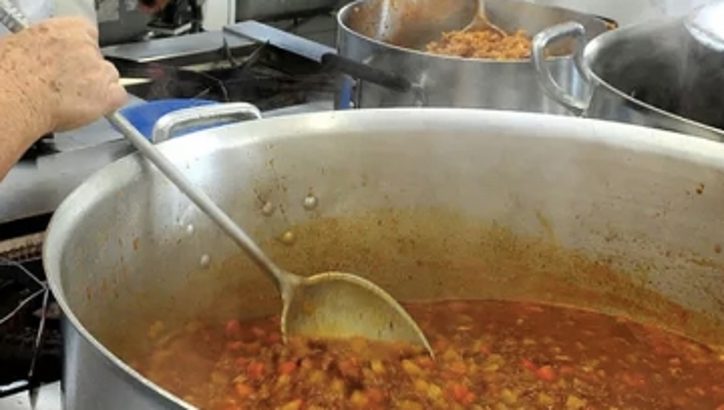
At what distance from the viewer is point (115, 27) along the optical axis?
4089 mm

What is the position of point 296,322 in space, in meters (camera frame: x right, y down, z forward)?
(-0.08, 0.14, 1.36)

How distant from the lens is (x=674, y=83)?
1.78m

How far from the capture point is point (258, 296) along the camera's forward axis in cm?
143

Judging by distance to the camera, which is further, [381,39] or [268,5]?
[268,5]

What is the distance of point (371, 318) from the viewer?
53.0 inches

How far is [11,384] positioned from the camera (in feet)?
4.45

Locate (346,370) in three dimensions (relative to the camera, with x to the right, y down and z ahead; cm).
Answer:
(-2, 18, 126)

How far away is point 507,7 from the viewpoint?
7.41ft

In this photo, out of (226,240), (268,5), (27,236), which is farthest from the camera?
(268,5)

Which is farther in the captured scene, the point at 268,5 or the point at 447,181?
the point at 268,5

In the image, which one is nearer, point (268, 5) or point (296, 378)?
point (296, 378)

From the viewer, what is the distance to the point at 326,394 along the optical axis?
3.97 feet

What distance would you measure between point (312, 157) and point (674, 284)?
1.62 ft

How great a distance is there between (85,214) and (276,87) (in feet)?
4.61

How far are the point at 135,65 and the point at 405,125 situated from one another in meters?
1.18

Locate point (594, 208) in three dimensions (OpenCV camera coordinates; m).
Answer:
(0.29, 0.00, 1.41)

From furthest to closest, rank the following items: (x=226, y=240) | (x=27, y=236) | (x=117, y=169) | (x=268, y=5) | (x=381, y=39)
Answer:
(x=268, y=5) → (x=381, y=39) → (x=27, y=236) → (x=226, y=240) → (x=117, y=169)

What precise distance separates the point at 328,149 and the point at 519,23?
1030 millimetres

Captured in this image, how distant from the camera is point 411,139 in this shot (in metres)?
1.36

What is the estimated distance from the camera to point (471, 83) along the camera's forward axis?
172 centimetres

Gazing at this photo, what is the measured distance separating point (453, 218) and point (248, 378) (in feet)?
1.17

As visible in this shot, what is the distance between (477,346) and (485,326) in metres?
0.07
